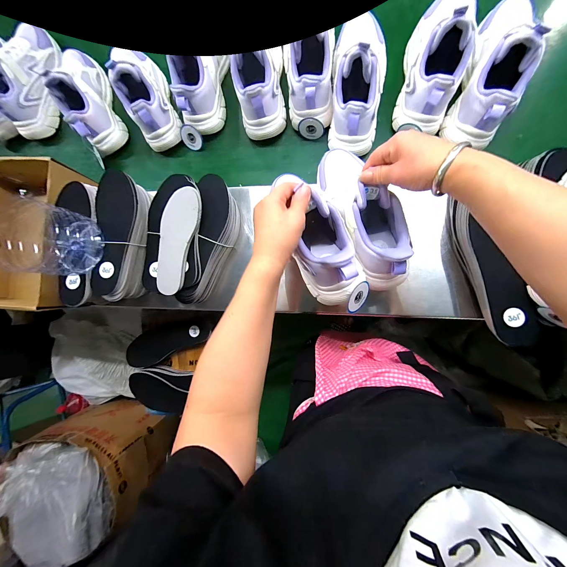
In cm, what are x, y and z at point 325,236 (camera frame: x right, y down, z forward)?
(6.3, -7.0, 37.1)

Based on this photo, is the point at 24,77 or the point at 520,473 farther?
the point at 24,77

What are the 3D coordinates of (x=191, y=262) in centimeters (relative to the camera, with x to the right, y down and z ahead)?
(-15.6, -3.5, 42.0)

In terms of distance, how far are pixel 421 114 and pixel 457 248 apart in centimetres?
22.7

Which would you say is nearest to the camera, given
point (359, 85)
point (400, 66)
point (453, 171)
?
point (453, 171)

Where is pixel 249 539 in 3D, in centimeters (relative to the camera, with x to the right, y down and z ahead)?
(-1.8, 13.5, 13.1)

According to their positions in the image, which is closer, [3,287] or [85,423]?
[3,287]

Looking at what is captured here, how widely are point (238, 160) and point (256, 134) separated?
6.0 centimetres

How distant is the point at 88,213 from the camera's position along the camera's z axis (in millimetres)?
420

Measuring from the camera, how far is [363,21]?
1.395ft

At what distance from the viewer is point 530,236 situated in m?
0.195

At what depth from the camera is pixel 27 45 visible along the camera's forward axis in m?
0.524

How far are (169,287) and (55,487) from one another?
81.9 centimetres

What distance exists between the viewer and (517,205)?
7.84 inches

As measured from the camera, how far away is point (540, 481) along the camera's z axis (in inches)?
5.59

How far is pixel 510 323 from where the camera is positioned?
0.360 m

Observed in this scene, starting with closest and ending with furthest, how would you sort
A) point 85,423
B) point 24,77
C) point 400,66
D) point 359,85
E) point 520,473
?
point 520,473 < point 359,85 < point 400,66 < point 24,77 < point 85,423

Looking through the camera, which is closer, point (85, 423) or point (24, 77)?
point (24, 77)

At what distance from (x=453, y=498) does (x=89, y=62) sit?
0.871m

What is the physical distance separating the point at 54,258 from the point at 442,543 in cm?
57.4

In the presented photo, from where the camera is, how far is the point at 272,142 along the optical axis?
1.639 feet

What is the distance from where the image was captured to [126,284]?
0.436 m

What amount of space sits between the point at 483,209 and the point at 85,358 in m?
1.374
